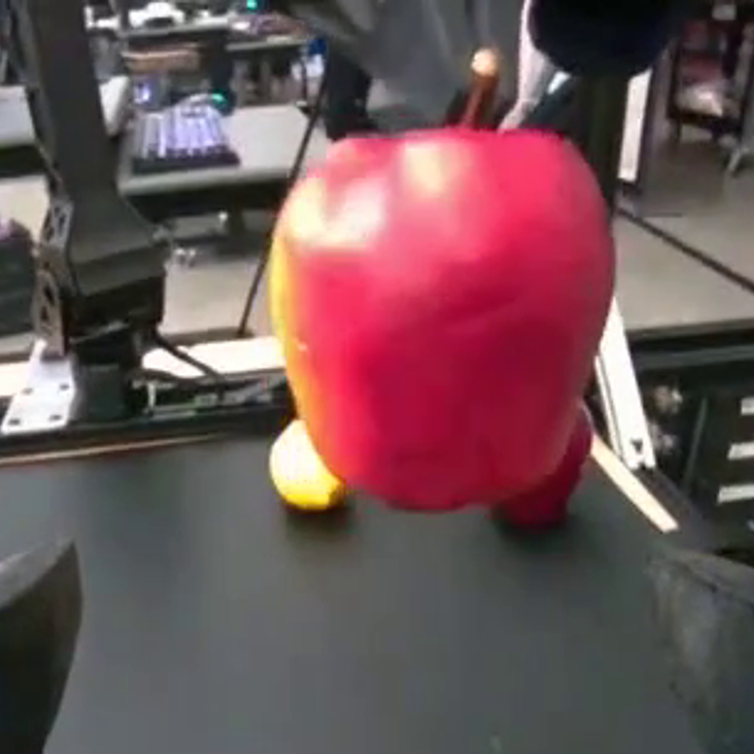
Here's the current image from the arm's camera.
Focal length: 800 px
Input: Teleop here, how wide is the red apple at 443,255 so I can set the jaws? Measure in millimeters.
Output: ~69 mm
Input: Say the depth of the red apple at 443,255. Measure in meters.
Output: ~0.150 m
